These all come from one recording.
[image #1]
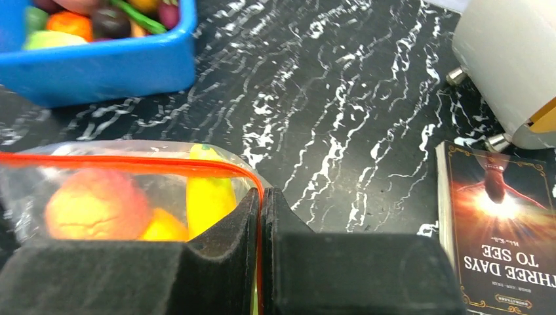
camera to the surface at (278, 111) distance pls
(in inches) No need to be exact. 17 in
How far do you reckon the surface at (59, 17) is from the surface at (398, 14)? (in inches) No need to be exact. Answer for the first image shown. 23 in
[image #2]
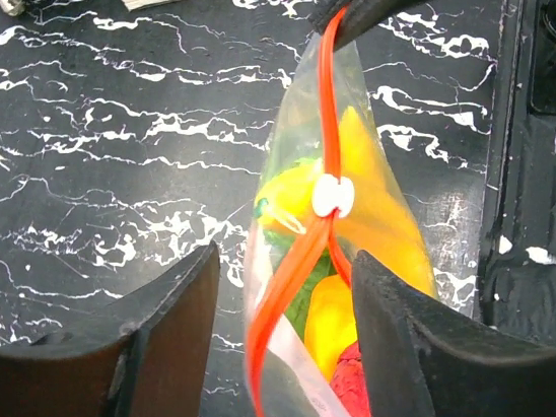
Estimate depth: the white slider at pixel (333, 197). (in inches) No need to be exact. 6 in
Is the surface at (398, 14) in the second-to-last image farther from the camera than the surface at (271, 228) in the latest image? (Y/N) Y
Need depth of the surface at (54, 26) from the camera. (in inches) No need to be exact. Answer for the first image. 17 in
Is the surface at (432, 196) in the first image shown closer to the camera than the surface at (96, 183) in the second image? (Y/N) Y
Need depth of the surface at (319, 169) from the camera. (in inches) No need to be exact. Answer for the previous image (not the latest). 16 in
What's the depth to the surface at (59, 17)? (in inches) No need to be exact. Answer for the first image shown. 18 in
